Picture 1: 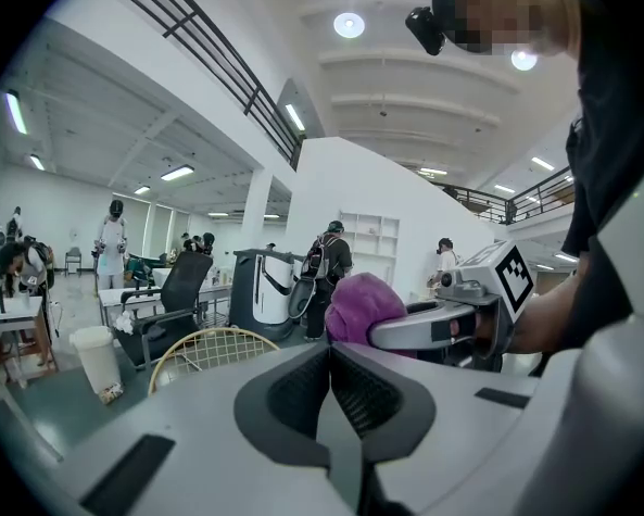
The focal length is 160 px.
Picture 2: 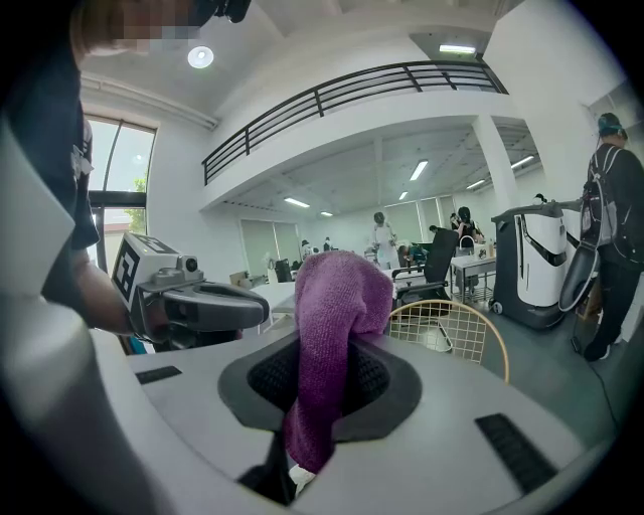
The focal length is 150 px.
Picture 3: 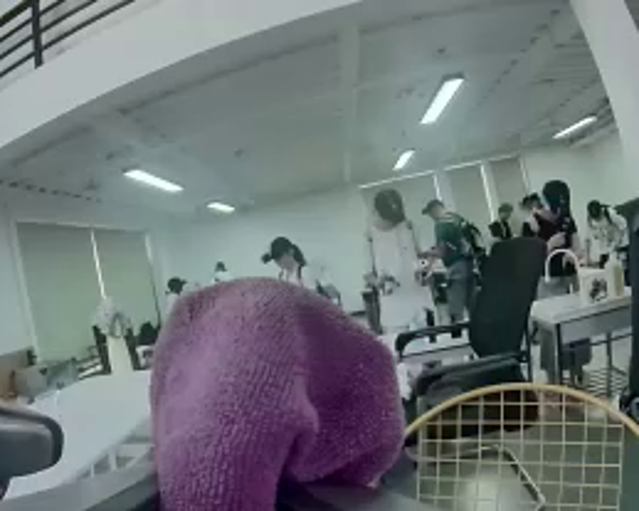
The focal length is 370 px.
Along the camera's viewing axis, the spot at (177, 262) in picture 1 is 1.1m out.
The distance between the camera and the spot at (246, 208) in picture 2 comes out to 4.5m.
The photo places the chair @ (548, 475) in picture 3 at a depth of 1.4m.
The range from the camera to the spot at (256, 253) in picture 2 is 4.8m.
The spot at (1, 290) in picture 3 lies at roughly 3.2m from the camera.
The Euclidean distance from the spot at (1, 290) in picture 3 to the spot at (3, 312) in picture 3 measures 0.3m.
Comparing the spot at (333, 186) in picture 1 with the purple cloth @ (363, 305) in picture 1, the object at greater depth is the spot at (333, 186) in picture 1.
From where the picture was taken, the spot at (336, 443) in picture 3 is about 0.1m away.
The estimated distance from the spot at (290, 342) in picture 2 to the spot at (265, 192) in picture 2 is 4.3m.
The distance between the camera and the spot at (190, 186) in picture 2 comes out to 2.8m.
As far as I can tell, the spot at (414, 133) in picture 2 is 1.9m from the camera.
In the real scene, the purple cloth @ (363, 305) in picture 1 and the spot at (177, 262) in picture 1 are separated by 1.5m, point to point.
